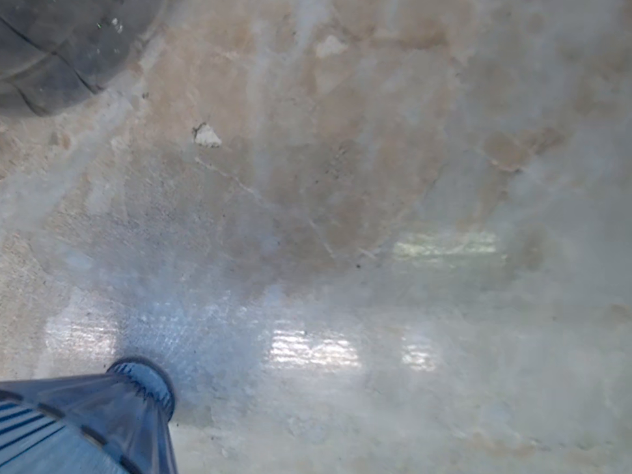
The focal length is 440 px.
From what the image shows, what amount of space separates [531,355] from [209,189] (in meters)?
0.112

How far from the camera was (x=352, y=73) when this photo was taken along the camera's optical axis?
13.8 cm

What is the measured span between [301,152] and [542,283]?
7.9 centimetres

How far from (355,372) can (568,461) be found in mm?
71

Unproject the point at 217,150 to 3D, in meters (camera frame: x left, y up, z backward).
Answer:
(0.033, 0.026, -0.141)

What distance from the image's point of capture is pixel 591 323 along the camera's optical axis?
0.502 ft

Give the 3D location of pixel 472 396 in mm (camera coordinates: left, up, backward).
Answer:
(-49, -50, -159)

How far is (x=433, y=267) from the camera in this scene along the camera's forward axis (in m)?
0.149

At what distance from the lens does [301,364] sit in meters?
0.157

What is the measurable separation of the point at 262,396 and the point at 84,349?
7.3 centimetres

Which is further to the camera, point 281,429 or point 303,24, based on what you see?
point 281,429

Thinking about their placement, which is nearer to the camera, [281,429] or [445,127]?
[445,127]

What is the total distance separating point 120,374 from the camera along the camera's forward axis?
151 mm

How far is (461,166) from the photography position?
0.470ft

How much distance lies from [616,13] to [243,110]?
0.094 m

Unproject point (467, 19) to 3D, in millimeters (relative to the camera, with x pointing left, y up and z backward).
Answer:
(-37, 53, -135)

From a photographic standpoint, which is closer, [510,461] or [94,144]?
[94,144]

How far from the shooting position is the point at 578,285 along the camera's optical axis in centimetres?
15.1

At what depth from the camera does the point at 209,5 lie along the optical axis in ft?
0.434

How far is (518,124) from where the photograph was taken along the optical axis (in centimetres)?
14.1

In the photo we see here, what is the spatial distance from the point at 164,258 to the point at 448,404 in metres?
0.107
